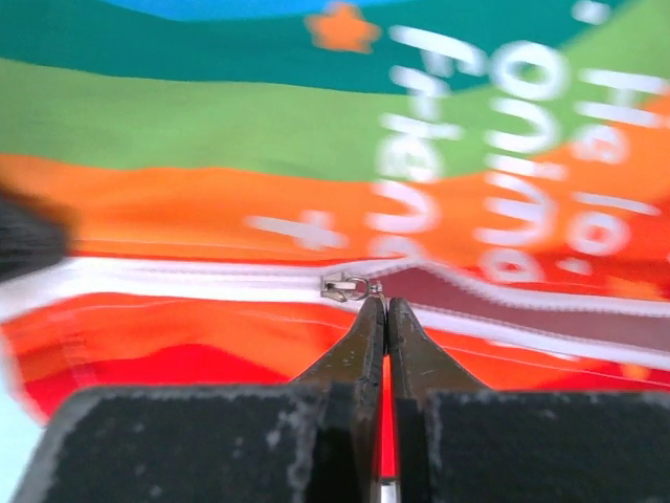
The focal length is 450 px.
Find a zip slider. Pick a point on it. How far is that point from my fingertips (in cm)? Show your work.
Where the fingertips would meet: pixel (385, 306), depth ≈ 14.9 cm
Zip slider: pixel (342, 287), depth ≈ 18.5 cm
Forward = object depth - fingertip depth = 18.5 - 14.9 = 3.6 cm
Right of the fingertips ≈ -1.8 cm
Down from the fingertips ≈ -0.3 cm
Total distance = √(forward² + right² + down²) = √(3.6² + (-1.8)² + (-0.3)²) = 4.0 cm
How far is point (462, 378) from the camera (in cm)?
8.2
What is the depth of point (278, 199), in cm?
18.1
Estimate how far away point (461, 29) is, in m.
0.171
